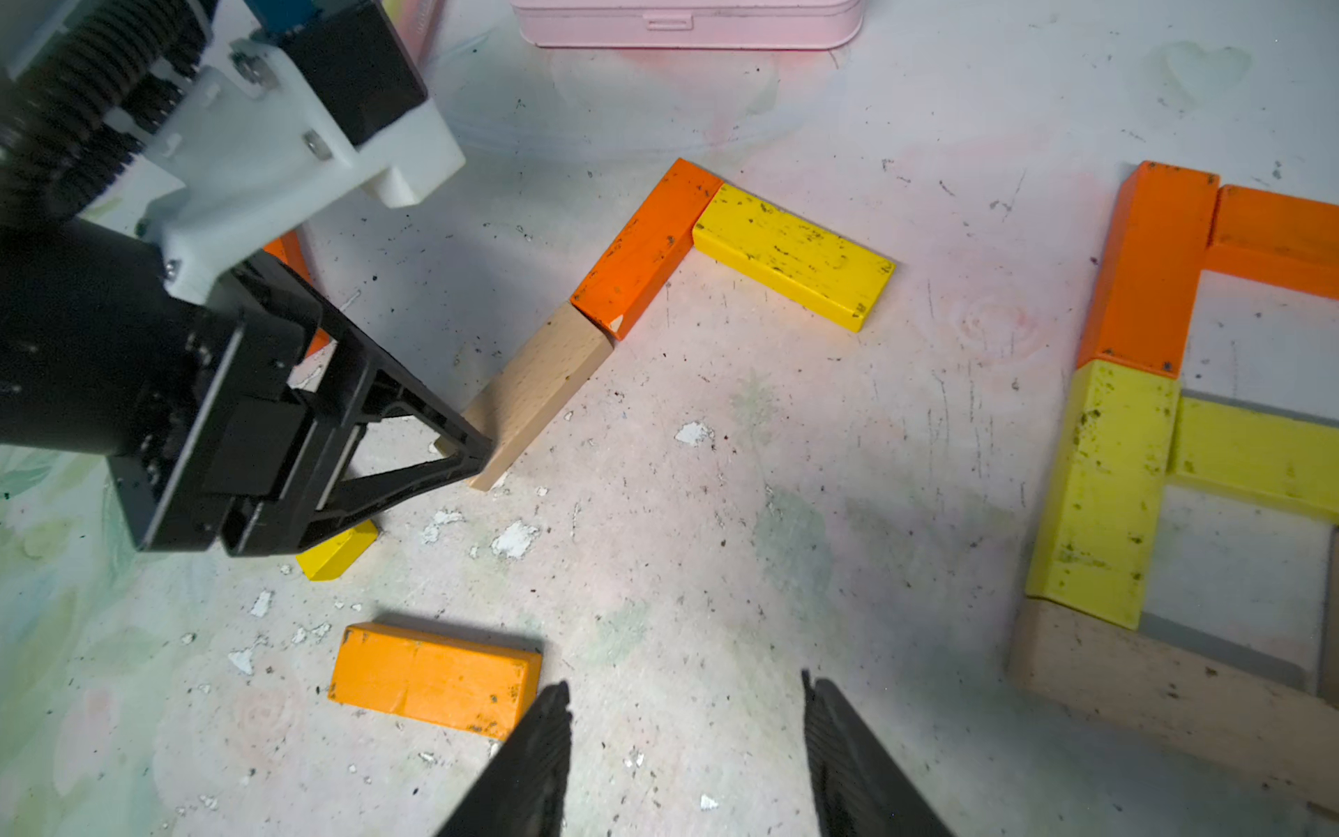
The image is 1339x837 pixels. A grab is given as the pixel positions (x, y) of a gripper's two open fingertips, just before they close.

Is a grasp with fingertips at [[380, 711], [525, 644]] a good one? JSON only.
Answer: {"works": false, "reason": "too_narrow"}

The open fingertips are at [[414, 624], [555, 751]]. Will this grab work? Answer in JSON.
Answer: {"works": false, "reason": "finger_hits_object"}

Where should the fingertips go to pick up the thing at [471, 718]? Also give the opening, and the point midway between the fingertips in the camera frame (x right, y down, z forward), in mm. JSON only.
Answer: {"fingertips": [[427, 746], [456, 608]], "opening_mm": 52, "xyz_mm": [-102, 98, 204]}

